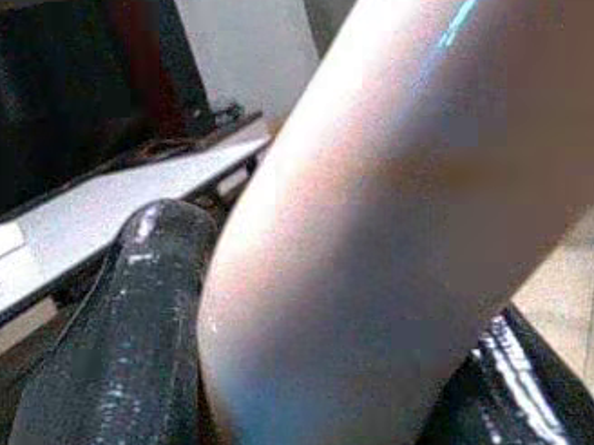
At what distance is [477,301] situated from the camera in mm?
61

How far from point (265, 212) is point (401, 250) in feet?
0.039

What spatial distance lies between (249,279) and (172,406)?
0.040 feet

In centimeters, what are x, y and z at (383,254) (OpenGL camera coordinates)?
(0.7, -0.2, -5.8)

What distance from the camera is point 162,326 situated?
0.213 ft

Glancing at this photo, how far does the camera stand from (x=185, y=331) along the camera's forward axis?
66mm

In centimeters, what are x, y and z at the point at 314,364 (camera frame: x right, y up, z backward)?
(0.1, -1.2, -6.1)

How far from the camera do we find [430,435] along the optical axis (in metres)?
0.066

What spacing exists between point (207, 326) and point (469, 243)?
0.079 ft

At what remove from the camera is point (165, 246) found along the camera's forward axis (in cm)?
7.6

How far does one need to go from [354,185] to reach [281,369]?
0.017 m

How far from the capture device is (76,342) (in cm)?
6.3

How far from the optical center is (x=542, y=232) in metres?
0.061

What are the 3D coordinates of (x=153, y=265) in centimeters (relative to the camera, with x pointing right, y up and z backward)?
(-1.5, -0.4, -7.3)

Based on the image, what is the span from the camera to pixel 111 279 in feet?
0.240

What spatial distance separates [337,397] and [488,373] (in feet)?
0.045

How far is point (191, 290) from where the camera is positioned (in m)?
0.071
